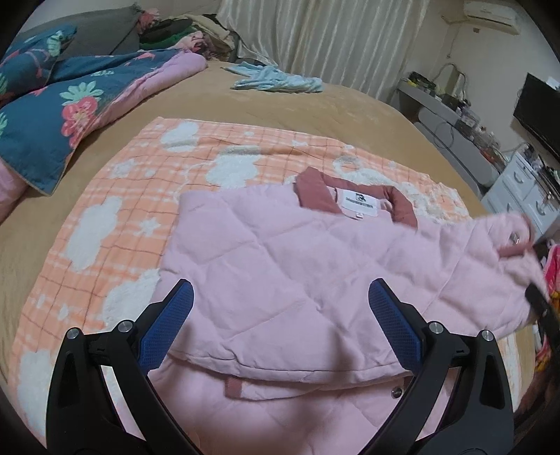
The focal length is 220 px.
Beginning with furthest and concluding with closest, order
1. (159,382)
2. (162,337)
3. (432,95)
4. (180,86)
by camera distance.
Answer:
(432,95) > (180,86) > (159,382) > (162,337)

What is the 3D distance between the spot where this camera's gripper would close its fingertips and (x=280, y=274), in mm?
68

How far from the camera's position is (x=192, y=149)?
0.410 metres

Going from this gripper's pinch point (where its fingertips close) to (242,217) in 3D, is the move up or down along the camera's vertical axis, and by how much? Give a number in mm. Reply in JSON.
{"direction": "up", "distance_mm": 41}

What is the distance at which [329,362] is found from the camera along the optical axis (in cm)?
14.4

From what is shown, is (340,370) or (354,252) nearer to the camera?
(340,370)

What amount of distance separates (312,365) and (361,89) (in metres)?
2.828

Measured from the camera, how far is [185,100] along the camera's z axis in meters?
0.610

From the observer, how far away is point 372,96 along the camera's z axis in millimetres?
2188

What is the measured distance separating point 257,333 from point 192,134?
451 millimetres

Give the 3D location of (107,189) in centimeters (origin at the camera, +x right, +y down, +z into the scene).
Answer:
(-31.7, -6.1, 30.1)

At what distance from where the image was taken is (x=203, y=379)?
143mm

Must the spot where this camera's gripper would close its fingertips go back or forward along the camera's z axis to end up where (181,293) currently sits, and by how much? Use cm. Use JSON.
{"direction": "back", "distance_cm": 3.4}

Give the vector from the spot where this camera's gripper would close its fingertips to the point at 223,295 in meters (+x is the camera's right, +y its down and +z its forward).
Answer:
(-0.048, 0.027, 0.042)

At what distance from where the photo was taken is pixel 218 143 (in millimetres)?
436

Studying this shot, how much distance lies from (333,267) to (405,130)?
3.483ft

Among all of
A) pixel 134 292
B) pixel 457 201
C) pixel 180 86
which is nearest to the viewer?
pixel 134 292

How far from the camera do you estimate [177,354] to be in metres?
0.136

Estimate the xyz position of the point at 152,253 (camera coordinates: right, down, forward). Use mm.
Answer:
(-168, 41, 248)

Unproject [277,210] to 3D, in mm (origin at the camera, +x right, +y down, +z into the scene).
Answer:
(-2, -15, 249)

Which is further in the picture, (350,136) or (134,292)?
(350,136)

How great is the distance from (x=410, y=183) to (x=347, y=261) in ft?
1.353

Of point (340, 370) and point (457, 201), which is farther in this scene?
point (457, 201)

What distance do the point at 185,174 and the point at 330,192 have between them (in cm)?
26.1

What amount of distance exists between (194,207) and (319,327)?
179 millimetres

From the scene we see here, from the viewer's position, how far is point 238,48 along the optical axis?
5.819 ft

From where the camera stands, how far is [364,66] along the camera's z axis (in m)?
1.902
